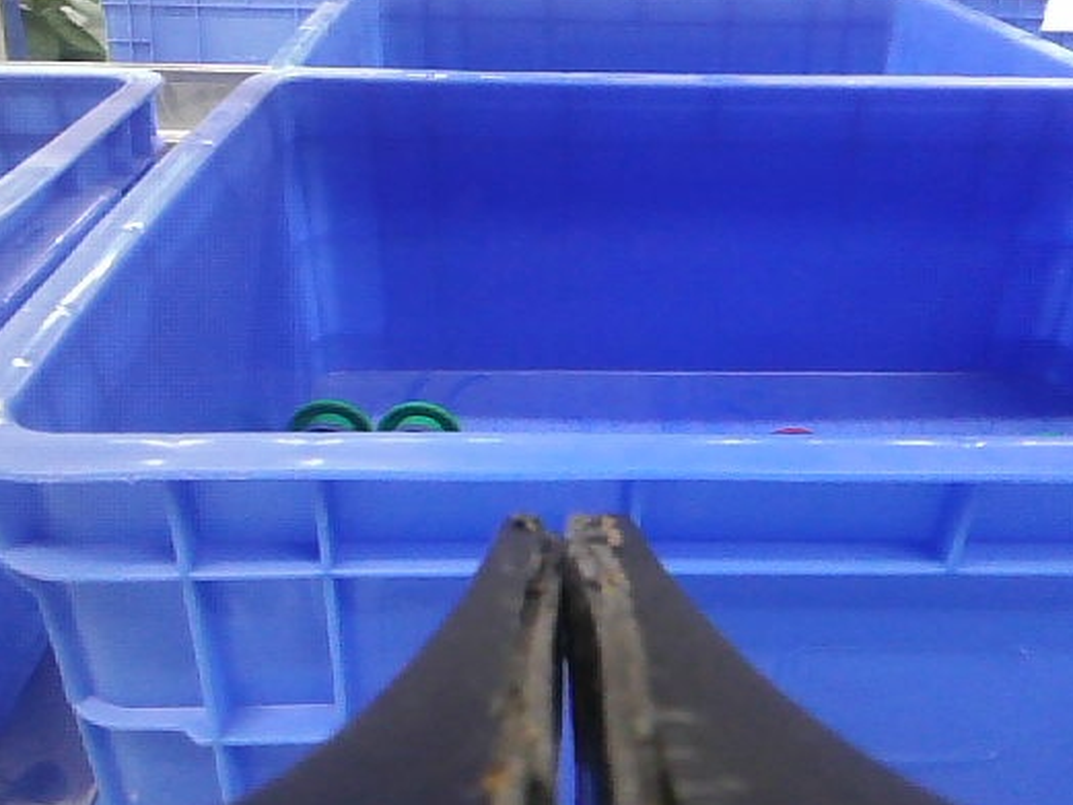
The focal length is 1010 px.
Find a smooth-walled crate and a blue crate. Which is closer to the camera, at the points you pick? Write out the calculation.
Smooth-walled crate: at (404, 23), depth ≈ 76.6 cm
Blue crate: at (56, 171), depth ≈ 34.6 cm
Depths: 34.6 < 76.6
Closer: blue crate
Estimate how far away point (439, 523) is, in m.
0.207
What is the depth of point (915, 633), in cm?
23.0
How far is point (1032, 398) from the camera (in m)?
0.534
